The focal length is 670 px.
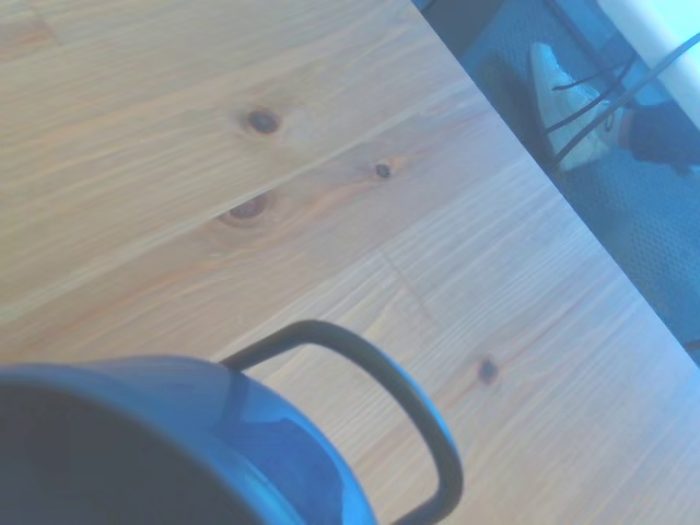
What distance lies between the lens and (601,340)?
32.8 centimetres

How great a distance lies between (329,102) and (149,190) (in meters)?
0.101

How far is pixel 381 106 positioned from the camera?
333mm

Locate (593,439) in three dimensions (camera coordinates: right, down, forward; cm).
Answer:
(10.9, 7.8, 30.3)

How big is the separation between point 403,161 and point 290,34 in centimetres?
8.3

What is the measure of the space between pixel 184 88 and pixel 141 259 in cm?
8.4

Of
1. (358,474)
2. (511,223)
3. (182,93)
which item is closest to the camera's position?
(358,474)

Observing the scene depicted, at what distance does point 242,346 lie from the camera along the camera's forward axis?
10.08 inches

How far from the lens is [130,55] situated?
0.947 ft

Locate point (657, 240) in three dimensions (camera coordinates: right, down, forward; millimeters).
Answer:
(698, -58, 1529)

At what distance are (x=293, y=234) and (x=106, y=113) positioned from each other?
8.9cm

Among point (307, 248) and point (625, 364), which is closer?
point (307, 248)

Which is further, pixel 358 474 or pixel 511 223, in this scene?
pixel 511 223

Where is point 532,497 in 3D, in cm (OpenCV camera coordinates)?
(7.6, 9.5, 27.9)

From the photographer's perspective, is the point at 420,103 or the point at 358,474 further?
the point at 420,103

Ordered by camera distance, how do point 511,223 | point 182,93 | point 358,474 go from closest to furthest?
point 358,474
point 182,93
point 511,223

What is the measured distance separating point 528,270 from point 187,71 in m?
0.184

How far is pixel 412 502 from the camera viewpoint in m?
0.258

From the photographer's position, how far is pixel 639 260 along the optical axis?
1484mm

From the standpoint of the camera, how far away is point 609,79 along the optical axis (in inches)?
64.63

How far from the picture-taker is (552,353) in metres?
0.313

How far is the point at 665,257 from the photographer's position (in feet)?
4.972

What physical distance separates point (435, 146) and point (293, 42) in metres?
0.086
